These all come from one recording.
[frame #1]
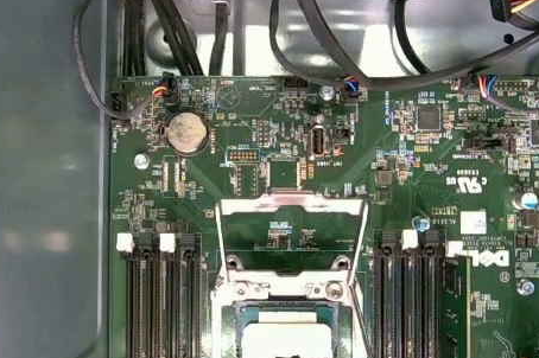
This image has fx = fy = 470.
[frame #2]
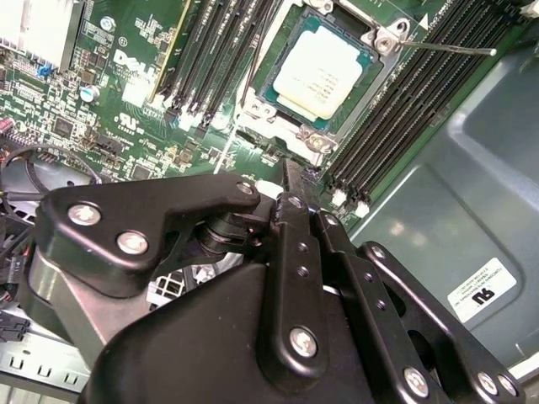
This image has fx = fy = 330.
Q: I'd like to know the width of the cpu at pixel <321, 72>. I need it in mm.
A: around 44 millimeters
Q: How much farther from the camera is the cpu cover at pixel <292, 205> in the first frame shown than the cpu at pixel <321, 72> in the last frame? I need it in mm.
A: 39 millimeters
